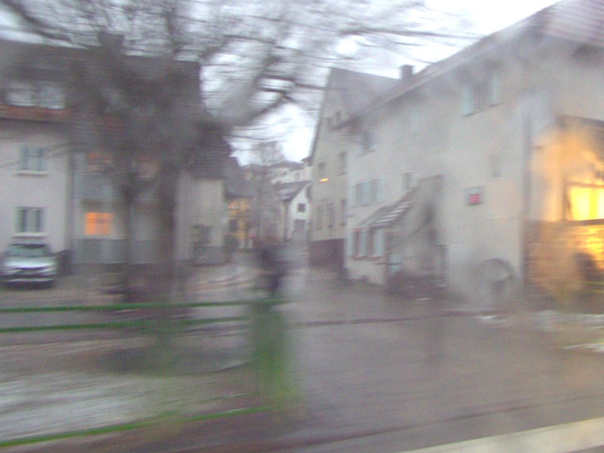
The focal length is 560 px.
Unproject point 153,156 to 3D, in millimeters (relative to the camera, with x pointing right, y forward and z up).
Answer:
(-1794, 6958, 818)

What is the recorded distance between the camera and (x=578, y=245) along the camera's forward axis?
1578cm

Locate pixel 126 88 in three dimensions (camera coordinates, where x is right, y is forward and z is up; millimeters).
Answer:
(-1958, 6464, 1489)

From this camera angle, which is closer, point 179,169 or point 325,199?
point 179,169

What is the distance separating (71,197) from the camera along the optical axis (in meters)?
26.4

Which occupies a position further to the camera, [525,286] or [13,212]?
[13,212]

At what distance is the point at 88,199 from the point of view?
26.5m

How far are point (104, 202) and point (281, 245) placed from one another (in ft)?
66.0

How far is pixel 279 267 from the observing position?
7.05 meters

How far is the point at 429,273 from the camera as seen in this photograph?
1791 cm

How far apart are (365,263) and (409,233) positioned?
215 inches

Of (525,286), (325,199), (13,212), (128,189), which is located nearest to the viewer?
(128,189)

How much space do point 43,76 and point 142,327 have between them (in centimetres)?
292

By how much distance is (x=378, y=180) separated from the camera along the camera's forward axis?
24.1 metres

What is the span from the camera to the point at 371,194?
991 inches

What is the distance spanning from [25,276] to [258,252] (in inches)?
663

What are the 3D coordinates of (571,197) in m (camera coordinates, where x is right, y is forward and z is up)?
(8.00, 16.06, 0.83)

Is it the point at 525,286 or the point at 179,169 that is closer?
the point at 179,169

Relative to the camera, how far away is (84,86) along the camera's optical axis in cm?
672

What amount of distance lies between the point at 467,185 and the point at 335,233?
16.0m

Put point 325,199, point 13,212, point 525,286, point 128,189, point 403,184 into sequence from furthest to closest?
point 325,199
point 13,212
point 403,184
point 525,286
point 128,189

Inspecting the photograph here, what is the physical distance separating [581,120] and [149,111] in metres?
13.6

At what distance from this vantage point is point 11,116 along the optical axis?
1024 inches
